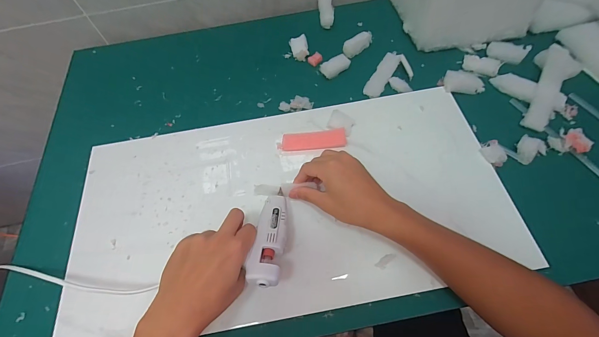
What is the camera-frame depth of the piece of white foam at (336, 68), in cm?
51.3
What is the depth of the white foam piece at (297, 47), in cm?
54.5
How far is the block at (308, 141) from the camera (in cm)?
43.3
